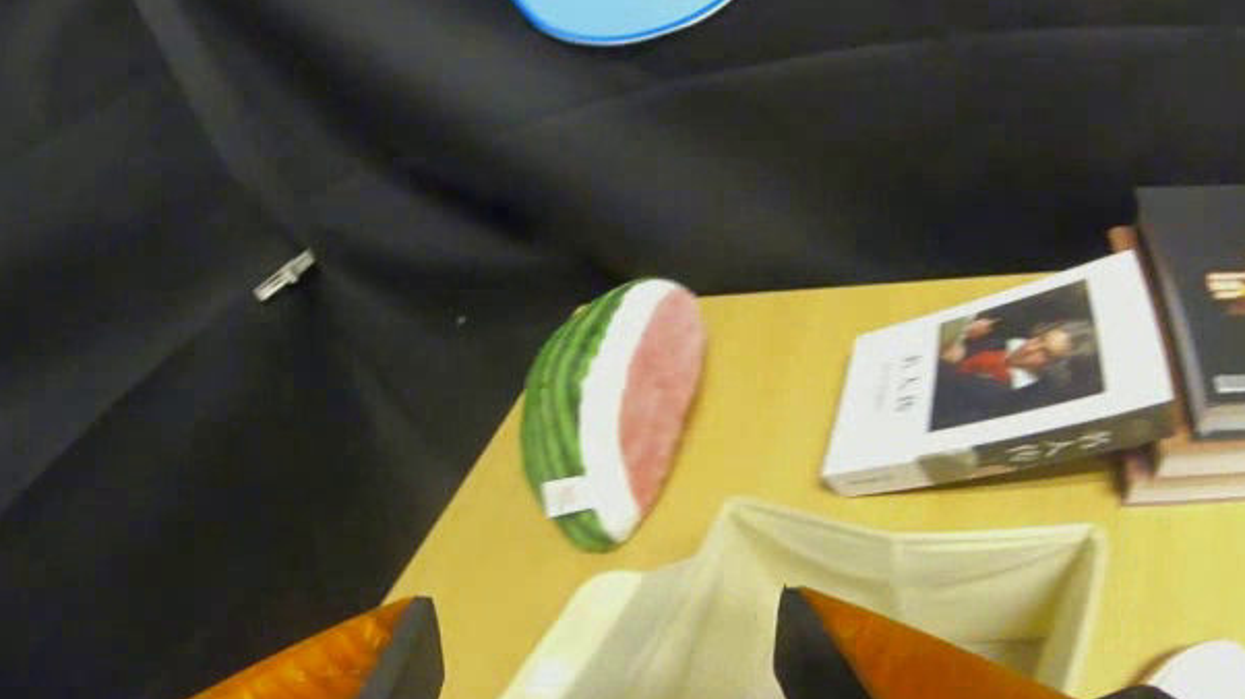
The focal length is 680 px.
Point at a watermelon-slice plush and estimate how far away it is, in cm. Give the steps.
Location: (615, 375)
Endpoints: (526, 381), (681, 433)
Size in the image = sqrt((681 - 526)^2 + (433 - 381)^2) = 163 px
Physical size: about 14.7 cm
Depth = focal length * physical size / size in the image = 680 * 14.7 / 163 = 61.3 cm
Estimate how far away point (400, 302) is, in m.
1.011
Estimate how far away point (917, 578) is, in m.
0.298
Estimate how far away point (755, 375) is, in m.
0.677
